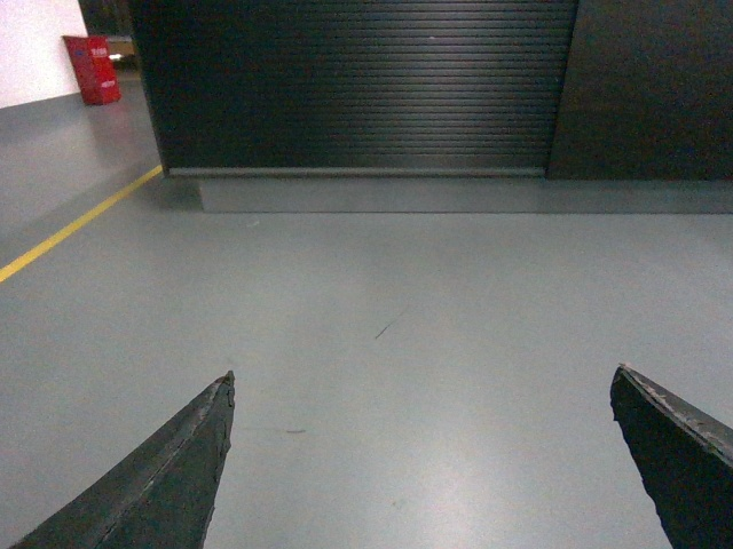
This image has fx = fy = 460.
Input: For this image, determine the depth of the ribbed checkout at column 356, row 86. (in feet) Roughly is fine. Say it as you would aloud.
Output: five feet
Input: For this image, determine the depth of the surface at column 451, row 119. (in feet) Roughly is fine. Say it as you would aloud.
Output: five feet
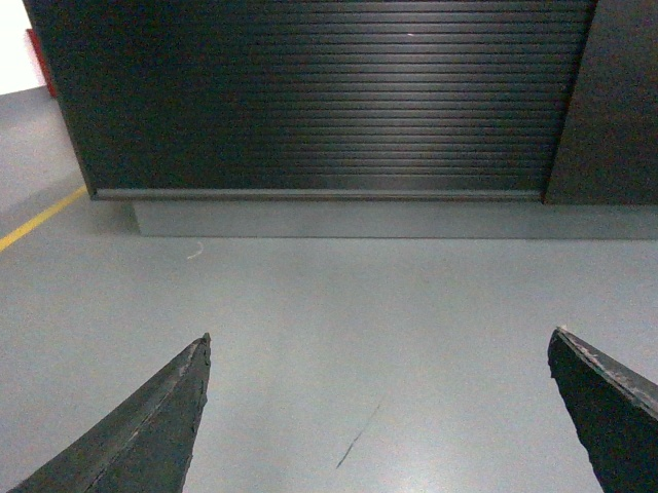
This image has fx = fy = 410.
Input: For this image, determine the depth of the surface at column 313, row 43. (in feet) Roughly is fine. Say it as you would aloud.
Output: three feet
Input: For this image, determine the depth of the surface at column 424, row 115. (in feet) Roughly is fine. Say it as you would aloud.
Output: four feet
